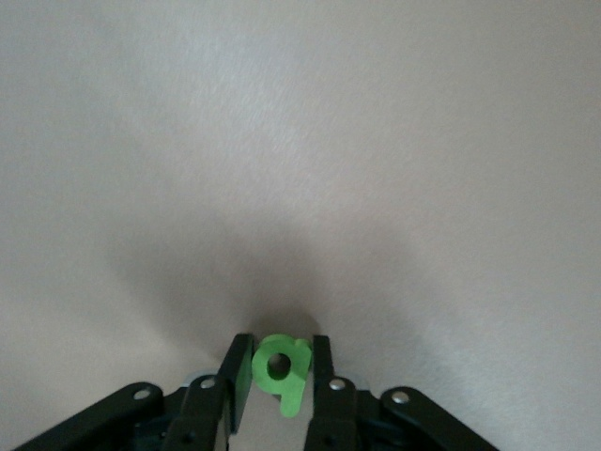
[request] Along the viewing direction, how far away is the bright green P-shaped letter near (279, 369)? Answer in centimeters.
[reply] Somewhere near 15.3 cm.
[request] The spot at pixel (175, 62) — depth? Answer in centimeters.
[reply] The depth is 14.8 cm.
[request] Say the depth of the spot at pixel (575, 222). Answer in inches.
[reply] About 6.2 in.
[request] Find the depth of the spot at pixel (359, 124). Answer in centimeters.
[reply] About 15.2 cm.
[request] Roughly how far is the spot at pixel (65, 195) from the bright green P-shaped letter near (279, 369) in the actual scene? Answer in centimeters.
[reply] Around 11.5 cm, point to point.
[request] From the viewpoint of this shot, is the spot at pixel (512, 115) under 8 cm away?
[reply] No
